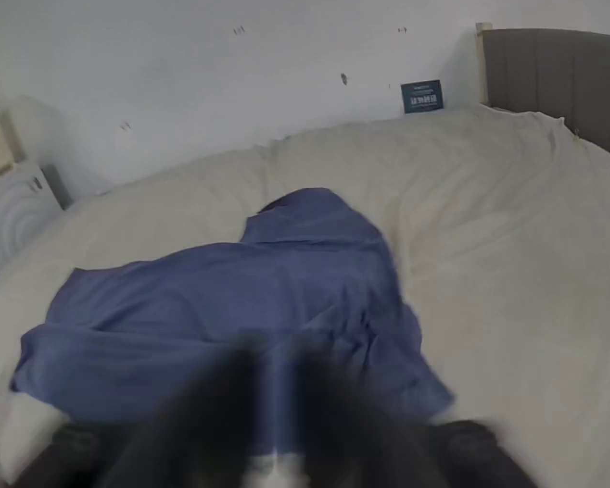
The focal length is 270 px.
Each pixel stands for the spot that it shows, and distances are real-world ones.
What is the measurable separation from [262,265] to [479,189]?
39.3 cm

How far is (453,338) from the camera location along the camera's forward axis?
25.0 cm

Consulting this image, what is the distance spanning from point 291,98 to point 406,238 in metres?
0.811

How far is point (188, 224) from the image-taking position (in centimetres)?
56.4

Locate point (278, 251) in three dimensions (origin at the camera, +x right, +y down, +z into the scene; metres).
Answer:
(-0.039, 0.011, 0.399)

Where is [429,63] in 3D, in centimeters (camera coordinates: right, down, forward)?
(51.1, -67.9, 84.4)

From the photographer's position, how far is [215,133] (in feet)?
3.342

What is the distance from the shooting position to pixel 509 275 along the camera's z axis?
0.283 meters

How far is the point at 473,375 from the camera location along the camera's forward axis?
216 millimetres

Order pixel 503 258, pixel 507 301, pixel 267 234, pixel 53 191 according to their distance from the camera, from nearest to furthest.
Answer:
pixel 507 301
pixel 503 258
pixel 267 234
pixel 53 191

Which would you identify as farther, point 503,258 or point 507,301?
point 503,258

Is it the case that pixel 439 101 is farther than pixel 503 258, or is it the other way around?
pixel 439 101

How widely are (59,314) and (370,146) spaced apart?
82.6cm

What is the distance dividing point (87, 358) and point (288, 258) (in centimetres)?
32.8

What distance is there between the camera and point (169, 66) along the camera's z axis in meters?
0.837

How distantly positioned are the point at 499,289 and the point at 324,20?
0.992 meters

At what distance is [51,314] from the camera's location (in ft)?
1.217

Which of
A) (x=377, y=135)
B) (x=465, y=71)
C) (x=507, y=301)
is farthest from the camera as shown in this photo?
(x=465, y=71)

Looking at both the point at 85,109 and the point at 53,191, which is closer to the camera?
the point at 85,109

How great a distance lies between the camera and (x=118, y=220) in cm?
69.0

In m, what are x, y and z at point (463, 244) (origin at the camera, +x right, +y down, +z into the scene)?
(0.219, 0.006, 0.339)

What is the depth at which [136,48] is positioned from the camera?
2.533 ft

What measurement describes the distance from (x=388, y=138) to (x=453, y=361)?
648 mm
